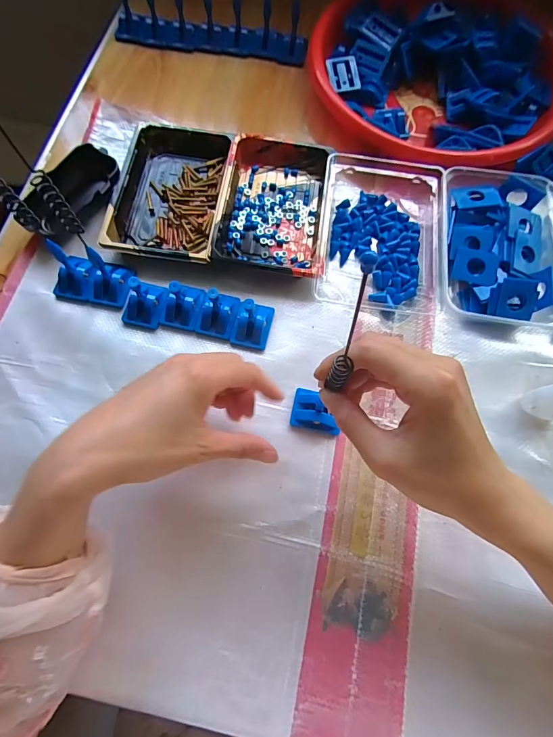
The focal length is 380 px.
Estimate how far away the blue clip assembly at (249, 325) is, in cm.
35.3
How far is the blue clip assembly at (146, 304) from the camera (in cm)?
35.8
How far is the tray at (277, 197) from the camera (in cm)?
39.3
